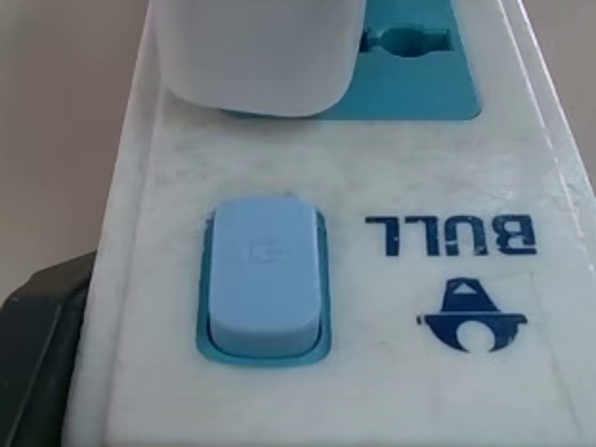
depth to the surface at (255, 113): 3.8 inches
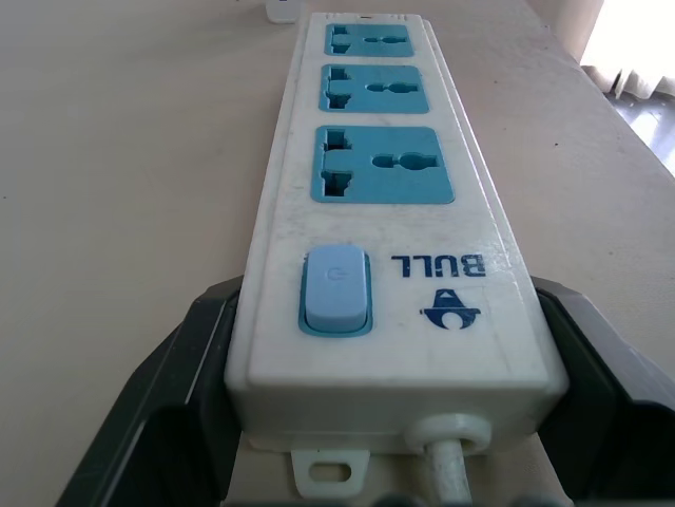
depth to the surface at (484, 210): 3.6 inches
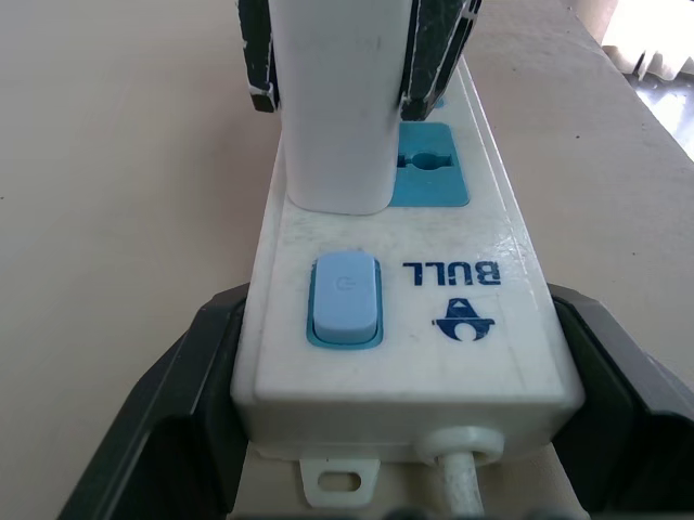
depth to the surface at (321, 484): 3.4 inches
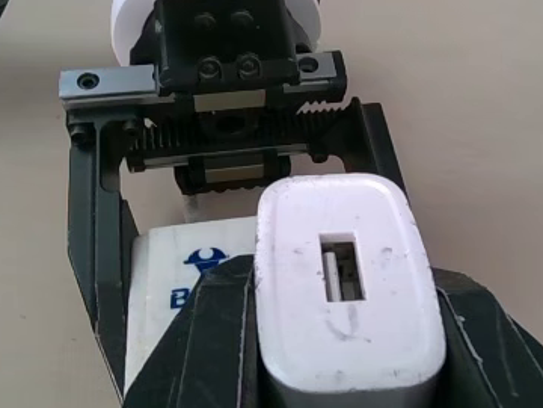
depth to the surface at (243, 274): 3.3 inches
